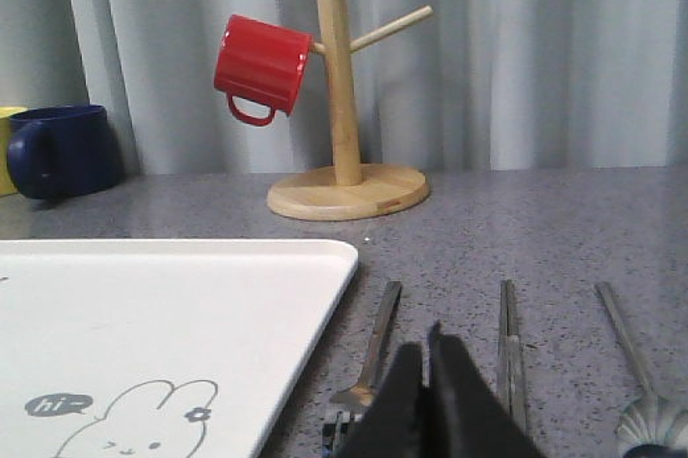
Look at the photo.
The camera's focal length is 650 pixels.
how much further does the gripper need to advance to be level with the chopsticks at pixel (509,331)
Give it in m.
Around 0.209 meters
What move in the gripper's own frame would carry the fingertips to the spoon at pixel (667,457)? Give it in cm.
9.0 centimeters right, 10.3 centimeters down and 10.1 centimeters forward
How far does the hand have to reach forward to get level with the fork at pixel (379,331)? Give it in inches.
Around 8.4 inches
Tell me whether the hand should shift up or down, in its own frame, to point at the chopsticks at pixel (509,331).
Down
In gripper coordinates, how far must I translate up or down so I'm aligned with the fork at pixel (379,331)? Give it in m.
0.117 meters down
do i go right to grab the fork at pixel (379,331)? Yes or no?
No
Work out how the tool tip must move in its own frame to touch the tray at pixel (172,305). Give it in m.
0.156 meters left, 0.125 meters down and 0.257 meters forward
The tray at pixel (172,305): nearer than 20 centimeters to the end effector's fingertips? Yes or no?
No
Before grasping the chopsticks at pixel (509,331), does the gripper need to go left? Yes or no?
No
